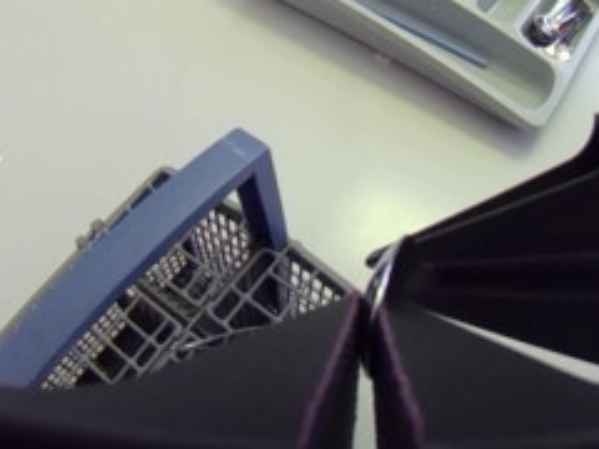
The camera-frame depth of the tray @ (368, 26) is 47.8 centimeters.
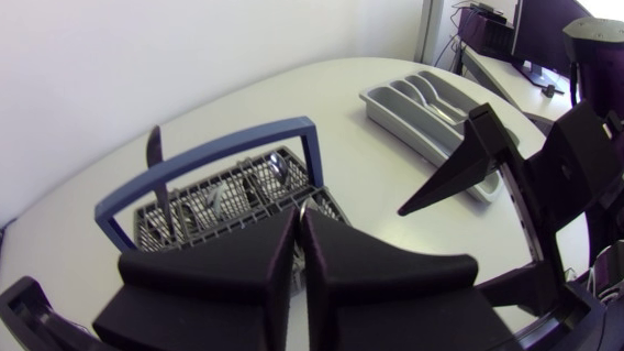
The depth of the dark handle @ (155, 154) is 18.7 centimeters.
